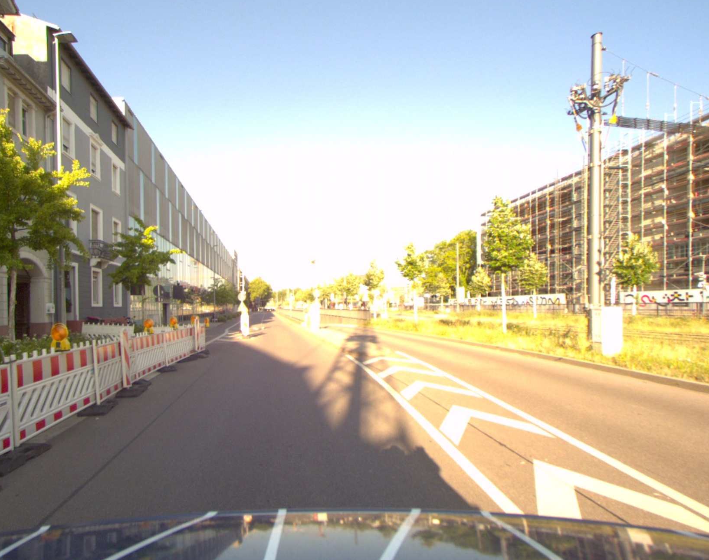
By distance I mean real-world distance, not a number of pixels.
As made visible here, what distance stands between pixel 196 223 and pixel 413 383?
54.6m

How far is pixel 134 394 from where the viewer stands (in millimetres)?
6756

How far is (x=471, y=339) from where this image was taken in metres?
16.6

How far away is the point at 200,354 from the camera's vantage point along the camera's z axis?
12.7 metres

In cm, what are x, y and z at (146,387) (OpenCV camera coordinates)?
(-462, 235, 786)

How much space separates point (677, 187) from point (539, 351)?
177 feet

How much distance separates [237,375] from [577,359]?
8429 mm

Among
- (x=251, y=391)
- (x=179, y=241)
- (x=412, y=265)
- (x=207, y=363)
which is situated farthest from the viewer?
(x=179, y=241)

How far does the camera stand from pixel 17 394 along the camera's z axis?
3573mm

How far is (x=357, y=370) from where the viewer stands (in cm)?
1022

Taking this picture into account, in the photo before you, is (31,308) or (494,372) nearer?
(494,372)

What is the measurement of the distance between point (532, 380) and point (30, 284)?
770 inches

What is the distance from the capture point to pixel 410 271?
27.8 meters

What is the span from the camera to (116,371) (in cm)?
641

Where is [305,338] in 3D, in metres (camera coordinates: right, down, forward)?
(-2.79, 3.15, 20.82)

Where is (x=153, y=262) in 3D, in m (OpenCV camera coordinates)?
(-10.26, -0.93, 18.58)

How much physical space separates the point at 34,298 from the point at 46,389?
15.8 meters

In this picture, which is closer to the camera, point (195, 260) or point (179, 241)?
point (179, 241)

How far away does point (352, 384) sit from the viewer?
27.5 ft

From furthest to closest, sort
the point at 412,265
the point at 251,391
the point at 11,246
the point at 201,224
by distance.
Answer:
the point at 201,224 > the point at 412,265 > the point at 11,246 > the point at 251,391

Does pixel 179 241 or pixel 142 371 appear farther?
pixel 179 241

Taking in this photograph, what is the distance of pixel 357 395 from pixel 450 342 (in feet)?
34.8

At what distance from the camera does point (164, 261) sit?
64.8ft
